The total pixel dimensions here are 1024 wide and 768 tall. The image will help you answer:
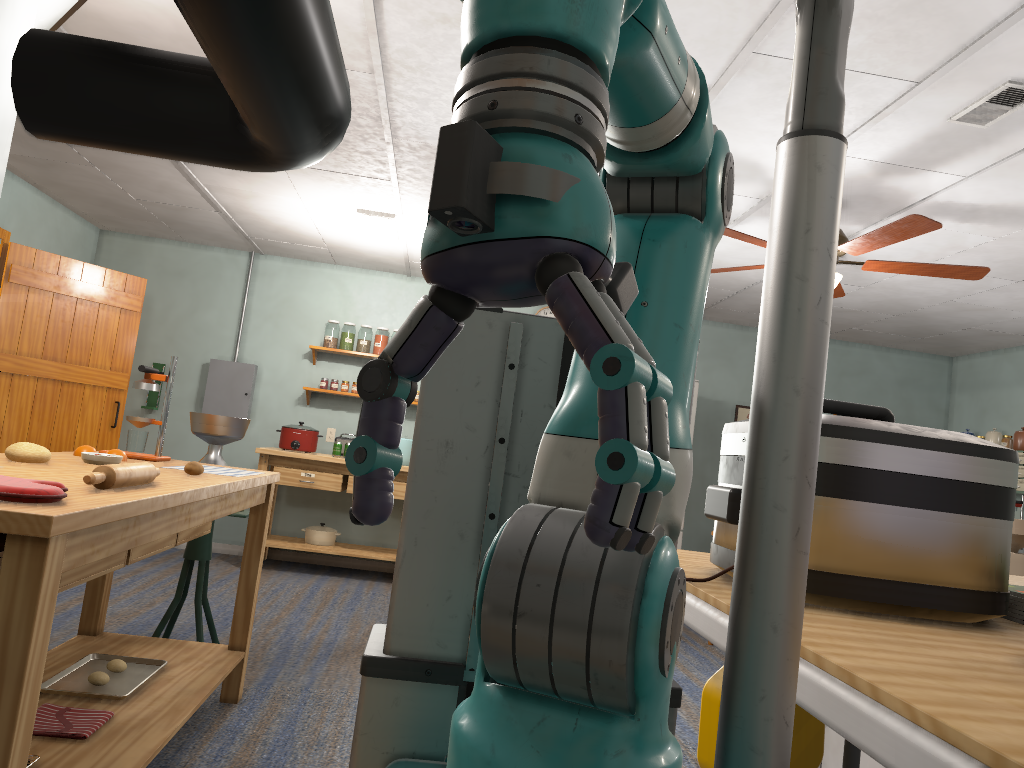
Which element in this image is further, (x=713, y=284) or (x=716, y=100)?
(x=713, y=284)

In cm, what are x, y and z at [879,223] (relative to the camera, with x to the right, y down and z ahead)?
(184.6, -80.6, 384.6)

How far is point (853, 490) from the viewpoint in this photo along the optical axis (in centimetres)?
115.0

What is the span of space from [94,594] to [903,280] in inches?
185.19

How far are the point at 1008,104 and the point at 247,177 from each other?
3727mm

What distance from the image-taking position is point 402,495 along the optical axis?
5836 mm

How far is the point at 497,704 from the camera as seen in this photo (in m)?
0.41

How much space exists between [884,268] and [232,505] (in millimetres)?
3059

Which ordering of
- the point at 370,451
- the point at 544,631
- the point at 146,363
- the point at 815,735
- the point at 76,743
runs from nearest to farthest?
the point at 370,451, the point at 544,631, the point at 815,735, the point at 76,743, the point at 146,363

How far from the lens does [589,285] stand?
0.25 m

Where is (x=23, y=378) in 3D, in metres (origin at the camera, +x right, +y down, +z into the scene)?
(-3.234, -0.036, 5.069)

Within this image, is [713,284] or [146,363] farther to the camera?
[146,363]

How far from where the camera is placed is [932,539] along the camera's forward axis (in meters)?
1.16

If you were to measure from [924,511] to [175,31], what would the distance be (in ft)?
9.64

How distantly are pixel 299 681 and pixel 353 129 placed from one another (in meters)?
2.49

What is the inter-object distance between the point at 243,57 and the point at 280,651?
4.04 meters

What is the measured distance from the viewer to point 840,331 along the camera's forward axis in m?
6.52

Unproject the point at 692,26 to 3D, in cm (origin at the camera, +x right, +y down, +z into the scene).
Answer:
(56.3, -111.6, 239.0)

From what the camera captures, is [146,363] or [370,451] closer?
[370,451]

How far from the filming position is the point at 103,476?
5.574 ft

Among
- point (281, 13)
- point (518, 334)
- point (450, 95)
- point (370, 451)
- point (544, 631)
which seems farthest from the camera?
point (450, 95)

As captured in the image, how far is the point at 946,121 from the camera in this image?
2.77 m

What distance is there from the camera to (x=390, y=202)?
4.57 m
